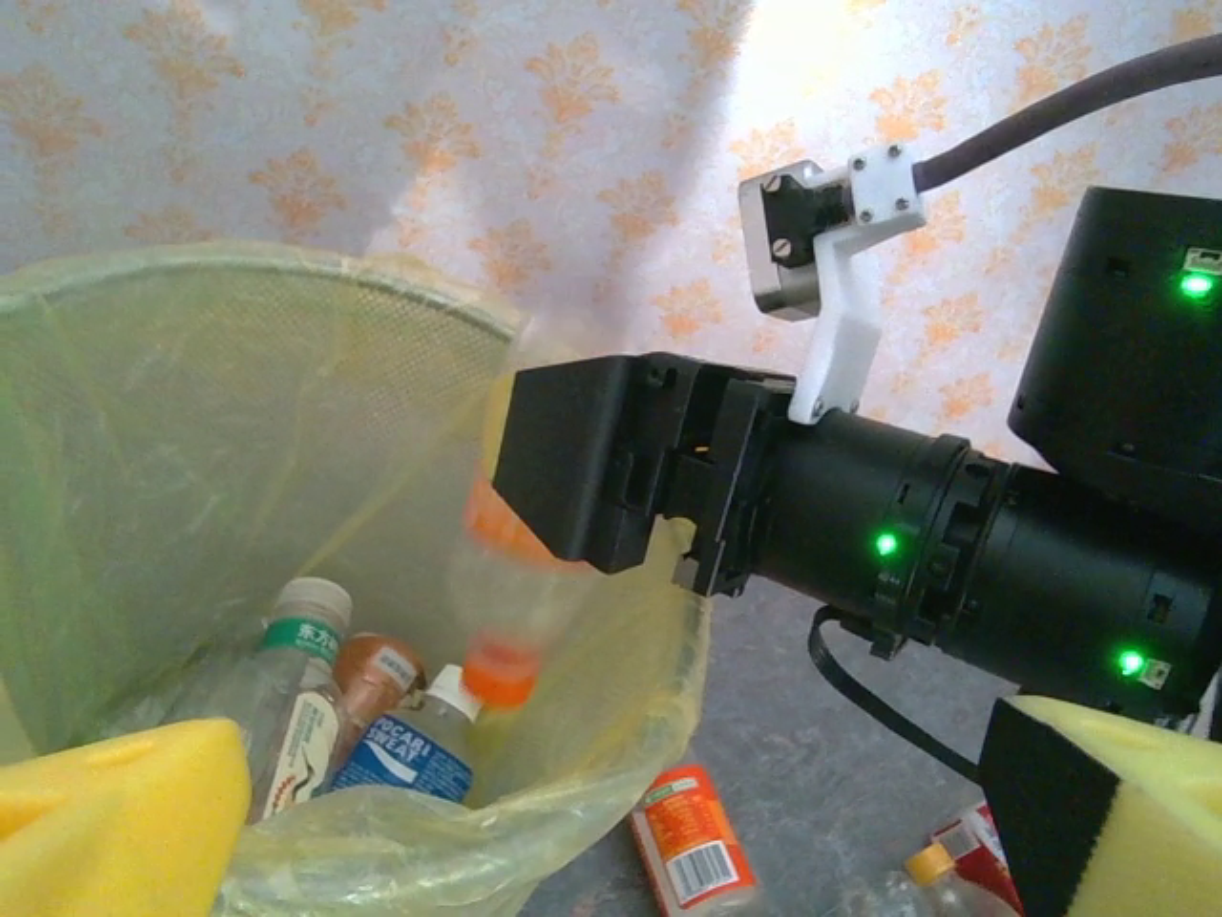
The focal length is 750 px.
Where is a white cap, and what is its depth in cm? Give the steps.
Location: (447, 688)
Endpoints: (437, 676), (479, 701)
Apparent size = √((479 − 437)² + (701 − 676)²) = 49 px
Physical size ≈ 2.7 cm
Depth = focal length × physical size ÷ apparent size = 750 × 2.7 ÷ 49 = 41.3 cm
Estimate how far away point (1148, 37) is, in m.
0.479
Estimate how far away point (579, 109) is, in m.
0.469
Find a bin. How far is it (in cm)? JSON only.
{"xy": [235, 419], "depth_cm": 35.3}
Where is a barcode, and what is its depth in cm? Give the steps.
Location: (701, 870)
Endpoints: (672, 884), (728, 859)
Apparent size = √((728 − 672)² + (884 − 859)²) = 61 px
Physical size ≈ 3.5 cm
Depth = focal length × physical size ÷ apparent size = 750 × 3.5 ÷ 61 = 43.0 cm
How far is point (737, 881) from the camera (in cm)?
43.2
